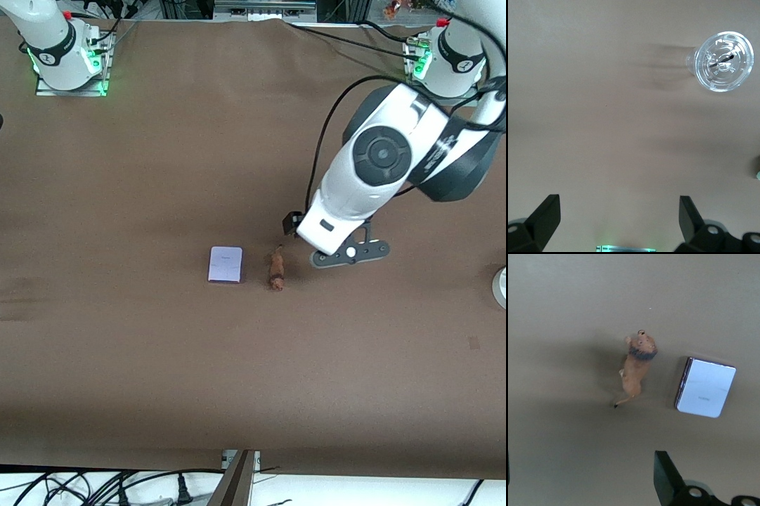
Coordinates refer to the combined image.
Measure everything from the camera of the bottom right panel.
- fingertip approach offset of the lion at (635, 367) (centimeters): 16
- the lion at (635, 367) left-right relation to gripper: right
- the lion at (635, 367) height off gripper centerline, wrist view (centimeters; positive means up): 4
